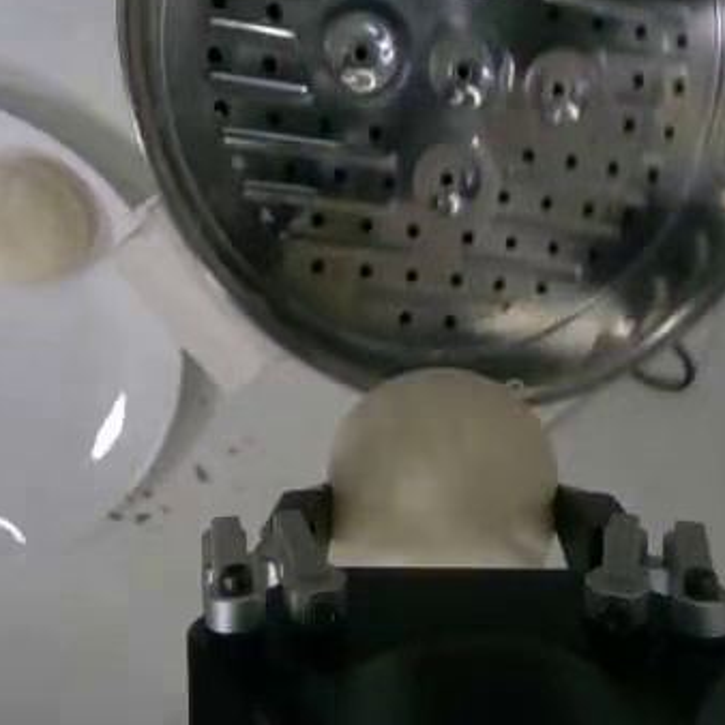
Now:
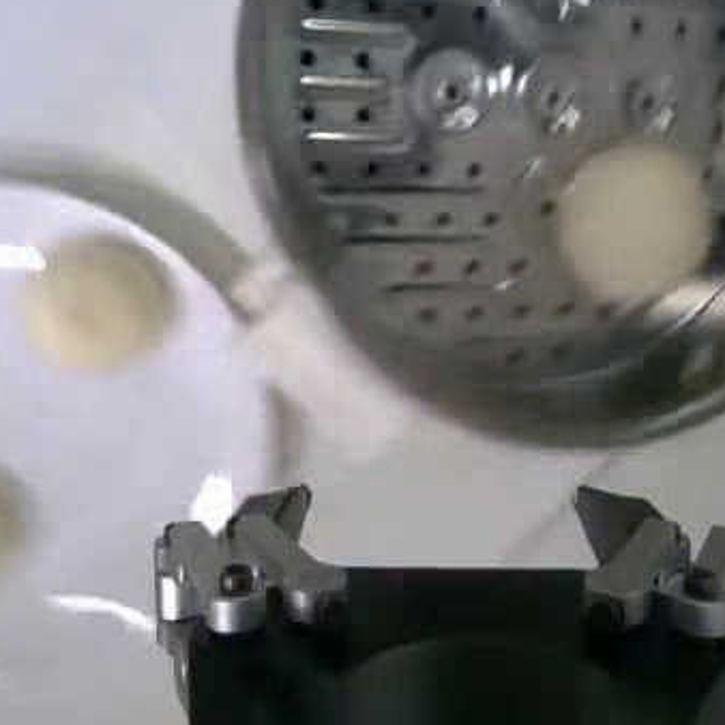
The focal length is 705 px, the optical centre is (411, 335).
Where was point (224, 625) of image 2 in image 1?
on the gripper
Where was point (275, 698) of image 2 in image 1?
on the gripper
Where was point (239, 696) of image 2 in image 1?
on the gripper
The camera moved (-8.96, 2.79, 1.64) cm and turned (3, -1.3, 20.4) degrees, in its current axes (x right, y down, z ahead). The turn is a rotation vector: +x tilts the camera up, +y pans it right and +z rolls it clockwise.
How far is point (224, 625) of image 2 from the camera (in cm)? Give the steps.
In image 1: it moves with the camera, so can't triangulate
Estimated depth ≈ 14.2 cm
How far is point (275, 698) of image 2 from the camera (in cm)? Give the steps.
In image 1: it moves with the camera, so can't triangulate
Estimated depth ≈ 12.8 cm
